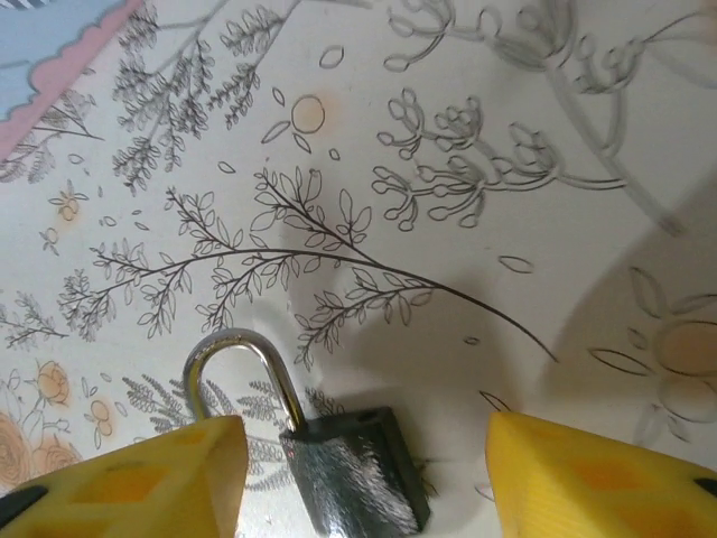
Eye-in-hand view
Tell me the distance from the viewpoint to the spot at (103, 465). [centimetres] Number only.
7.0
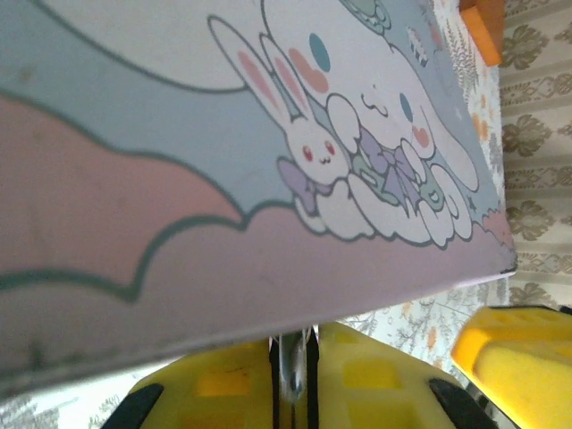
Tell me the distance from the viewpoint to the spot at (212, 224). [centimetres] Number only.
3.9
